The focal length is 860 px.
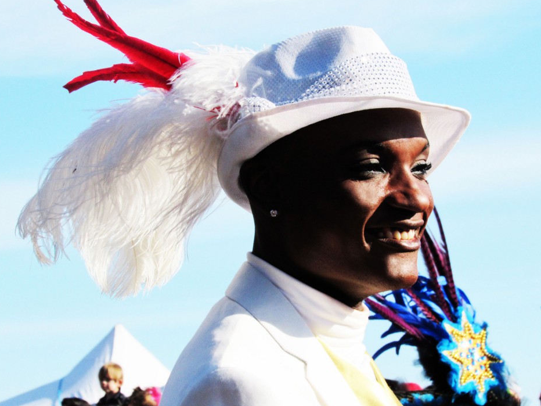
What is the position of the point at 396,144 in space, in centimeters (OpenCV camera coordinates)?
(33, -15, 222)

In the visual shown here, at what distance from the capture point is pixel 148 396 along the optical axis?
278 inches

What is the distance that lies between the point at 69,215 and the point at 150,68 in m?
0.49

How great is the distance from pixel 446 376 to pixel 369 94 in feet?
7.59

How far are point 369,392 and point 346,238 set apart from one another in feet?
1.30

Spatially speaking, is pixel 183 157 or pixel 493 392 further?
pixel 493 392

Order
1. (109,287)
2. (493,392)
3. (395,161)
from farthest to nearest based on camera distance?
(493,392) → (109,287) → (395,161)

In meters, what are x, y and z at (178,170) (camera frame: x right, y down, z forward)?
(-0.26, -0.09, 2.47)

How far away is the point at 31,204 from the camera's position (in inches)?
100

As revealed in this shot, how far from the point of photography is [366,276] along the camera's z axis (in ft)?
7.18

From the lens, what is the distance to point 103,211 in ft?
8.19

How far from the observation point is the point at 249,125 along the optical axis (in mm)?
2238

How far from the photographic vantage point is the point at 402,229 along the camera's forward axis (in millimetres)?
2217

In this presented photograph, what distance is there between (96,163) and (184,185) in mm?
261

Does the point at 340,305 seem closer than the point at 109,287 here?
Yes

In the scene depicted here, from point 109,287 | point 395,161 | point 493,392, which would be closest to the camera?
point 395,161

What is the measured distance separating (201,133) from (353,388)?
819 millimetres

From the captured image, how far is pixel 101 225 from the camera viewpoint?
254 cm

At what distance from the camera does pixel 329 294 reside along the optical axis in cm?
226

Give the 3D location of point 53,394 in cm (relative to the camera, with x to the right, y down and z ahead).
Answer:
(-217, 192, 859)

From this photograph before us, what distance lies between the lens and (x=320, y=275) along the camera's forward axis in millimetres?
2207

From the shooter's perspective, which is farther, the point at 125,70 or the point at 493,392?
the point at 493,392

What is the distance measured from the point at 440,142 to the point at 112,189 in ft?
3.49
